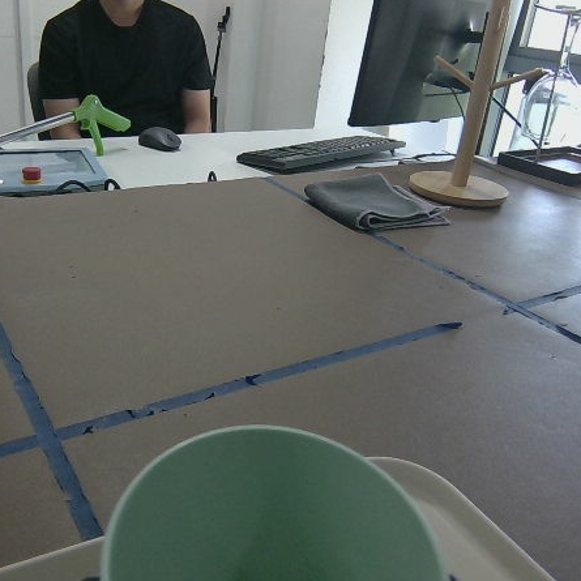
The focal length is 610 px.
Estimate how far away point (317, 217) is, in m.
0.696
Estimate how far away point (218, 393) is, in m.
0.373
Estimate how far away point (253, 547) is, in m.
0.197
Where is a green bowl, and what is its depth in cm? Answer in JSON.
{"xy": [243, 503], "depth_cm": 19.4}
